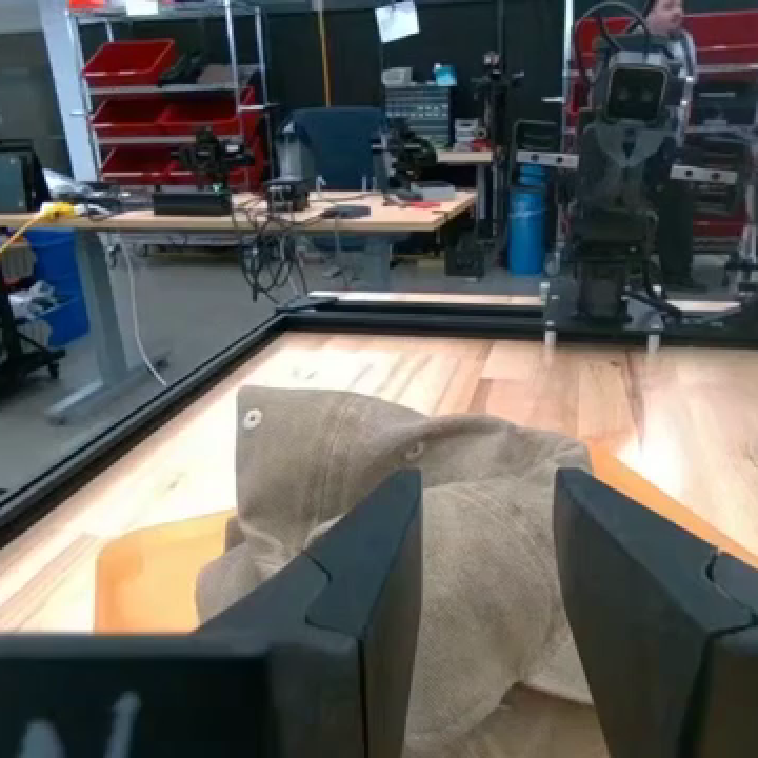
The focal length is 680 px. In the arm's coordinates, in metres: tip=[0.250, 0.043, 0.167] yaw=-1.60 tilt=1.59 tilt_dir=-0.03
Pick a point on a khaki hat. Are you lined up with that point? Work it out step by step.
Khaki hat: pixel (323, 441)
Where the gripper would land if lowered straight down: below the picture
Gap right in the picture: about -0.052 m
Gap up in the picture: about 0.142 m
Picture right, in the arm's axes = (cos(yaw), sin(yaw)) = (cos(-1.60), sin(-1.60)) = (-0.029, -1.000)
Picture up, in the arm's axes = (-sin(yaw), cos(yaw)) = (1.000, -0.029)
Move = gap right * picture right + gap up * picture up = -0.052 * (-0.029, -1.000) + 0.142 * (1.000, -0.029) = (0.144, 0.048) m
Goal = tip + move = (0.250, 0.043) + (0.144, 0.048) = (0.394, 0.091) m
Length of the move = sqrt(0.144^2 + 0.048^2) = 0.152 m
Lined up (within 0.02 m)? 0.152 >= 0.02, so no
